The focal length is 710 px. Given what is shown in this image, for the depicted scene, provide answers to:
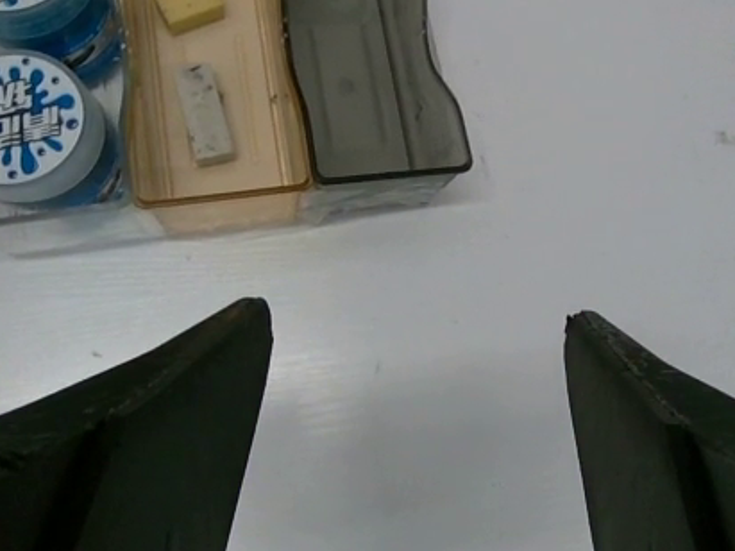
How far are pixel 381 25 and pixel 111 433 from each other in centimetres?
38.1

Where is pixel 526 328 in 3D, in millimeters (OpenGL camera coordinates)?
(91, -30, -394)

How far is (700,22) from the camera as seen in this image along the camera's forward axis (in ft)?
1.499

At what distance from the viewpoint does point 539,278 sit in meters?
0.402

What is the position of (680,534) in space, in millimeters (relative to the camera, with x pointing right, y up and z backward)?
(34, -28, -74)

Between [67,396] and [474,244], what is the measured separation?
0.320m

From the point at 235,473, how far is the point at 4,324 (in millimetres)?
275

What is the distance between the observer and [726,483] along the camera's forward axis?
6.1 cm

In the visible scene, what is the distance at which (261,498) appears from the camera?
14.12 inches

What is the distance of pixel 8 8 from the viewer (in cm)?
31.9

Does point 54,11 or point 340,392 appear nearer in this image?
point 54,11

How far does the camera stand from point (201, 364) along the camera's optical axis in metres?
0.114

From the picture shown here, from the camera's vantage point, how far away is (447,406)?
1.245 feet

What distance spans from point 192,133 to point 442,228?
145 mm

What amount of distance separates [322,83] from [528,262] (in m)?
0.159

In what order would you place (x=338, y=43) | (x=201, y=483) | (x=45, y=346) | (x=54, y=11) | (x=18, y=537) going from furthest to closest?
(x=338, y=43)
(x=45, y=346)
(x=54, y=11)
(x=201, y=483)
(x=18, y=537)

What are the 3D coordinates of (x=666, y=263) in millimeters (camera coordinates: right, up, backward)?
(183, 7, -414)

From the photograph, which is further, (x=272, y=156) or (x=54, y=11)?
(x=272, y=156)

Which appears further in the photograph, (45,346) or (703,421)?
(45,346)

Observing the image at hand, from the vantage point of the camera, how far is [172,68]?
1.316ft

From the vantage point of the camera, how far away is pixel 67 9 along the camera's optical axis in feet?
1.087

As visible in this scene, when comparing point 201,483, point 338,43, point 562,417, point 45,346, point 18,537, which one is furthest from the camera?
point 338,43
